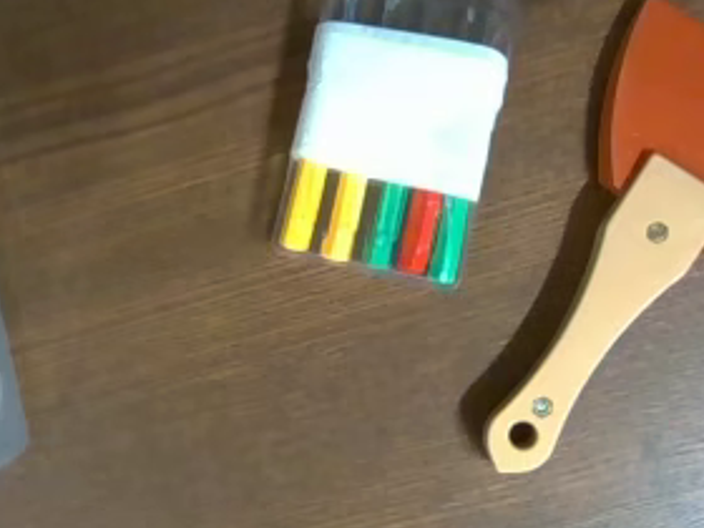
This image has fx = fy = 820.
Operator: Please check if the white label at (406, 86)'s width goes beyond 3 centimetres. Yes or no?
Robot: yes
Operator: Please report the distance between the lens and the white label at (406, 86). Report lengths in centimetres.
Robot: 29.6 centimetres or so.
